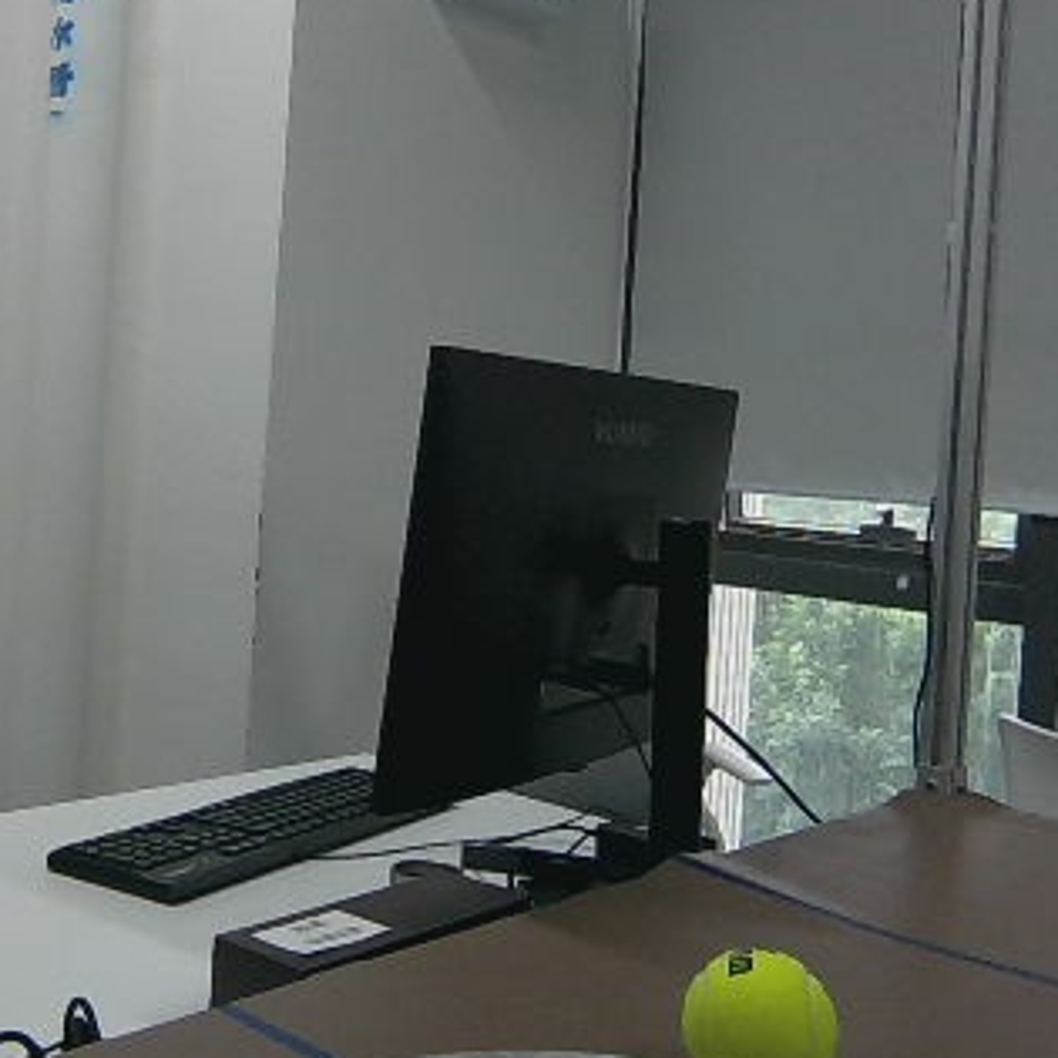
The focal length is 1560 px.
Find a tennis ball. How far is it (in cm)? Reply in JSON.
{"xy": [757, 1019], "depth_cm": 68.1}
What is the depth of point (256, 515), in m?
2.397
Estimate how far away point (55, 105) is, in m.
2.514
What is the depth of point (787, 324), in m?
2.897
